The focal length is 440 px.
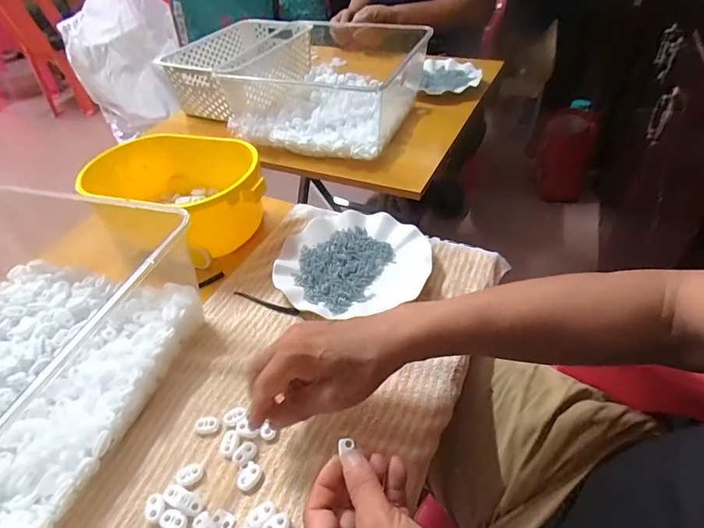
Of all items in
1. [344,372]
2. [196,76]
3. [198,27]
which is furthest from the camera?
[198,27]

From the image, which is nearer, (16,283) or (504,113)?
(16,283)

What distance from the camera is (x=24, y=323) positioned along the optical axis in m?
0.47

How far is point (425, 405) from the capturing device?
1.344ft

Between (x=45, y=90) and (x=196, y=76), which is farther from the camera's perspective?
(x=45, y=90)

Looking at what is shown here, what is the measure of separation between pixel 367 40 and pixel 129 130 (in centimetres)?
103.1

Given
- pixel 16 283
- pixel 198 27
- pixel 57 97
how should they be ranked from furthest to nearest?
pixel 57 97 → pixel 198 27 → pixel 16 283

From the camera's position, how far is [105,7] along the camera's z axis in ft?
4.79

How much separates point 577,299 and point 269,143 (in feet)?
1.90

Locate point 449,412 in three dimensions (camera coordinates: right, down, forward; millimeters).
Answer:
(90, 137, 408)

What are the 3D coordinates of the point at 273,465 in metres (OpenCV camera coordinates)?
(-0.068, 0.176, 0.384)

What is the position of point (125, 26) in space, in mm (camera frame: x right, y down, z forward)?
(-768, -806, 1493)

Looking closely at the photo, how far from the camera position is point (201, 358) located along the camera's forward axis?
1.521 feet

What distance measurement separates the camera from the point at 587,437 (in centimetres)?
42.9

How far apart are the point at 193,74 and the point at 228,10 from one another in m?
0.61

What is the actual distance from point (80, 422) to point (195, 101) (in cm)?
69.3

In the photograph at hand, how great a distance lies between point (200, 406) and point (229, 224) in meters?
0.22

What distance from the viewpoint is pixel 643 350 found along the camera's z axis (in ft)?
1.18

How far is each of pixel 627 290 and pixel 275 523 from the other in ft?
1.11

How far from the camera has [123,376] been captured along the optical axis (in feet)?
1.36

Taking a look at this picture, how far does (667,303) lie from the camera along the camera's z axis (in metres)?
0.35

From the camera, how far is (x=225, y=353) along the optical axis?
18.50 inches

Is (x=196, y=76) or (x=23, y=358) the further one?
(x=196, y=76)
